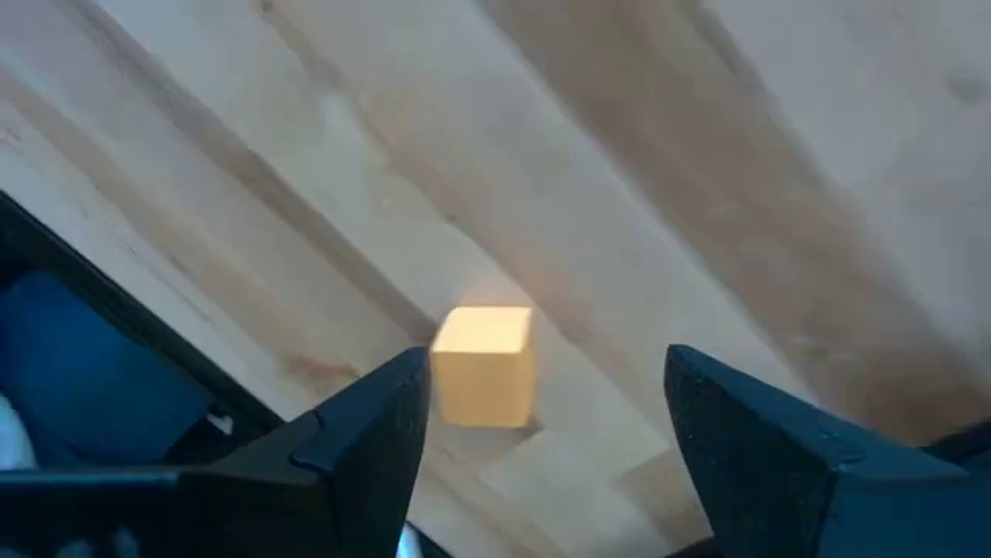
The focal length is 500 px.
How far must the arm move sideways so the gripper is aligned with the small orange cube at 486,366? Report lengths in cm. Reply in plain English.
Just about 1.7 cm left.
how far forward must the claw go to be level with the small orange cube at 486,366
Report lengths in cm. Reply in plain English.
About 4.4 cm.
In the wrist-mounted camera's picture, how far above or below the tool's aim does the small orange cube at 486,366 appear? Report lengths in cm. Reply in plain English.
2.6 cm down in the tool frame.
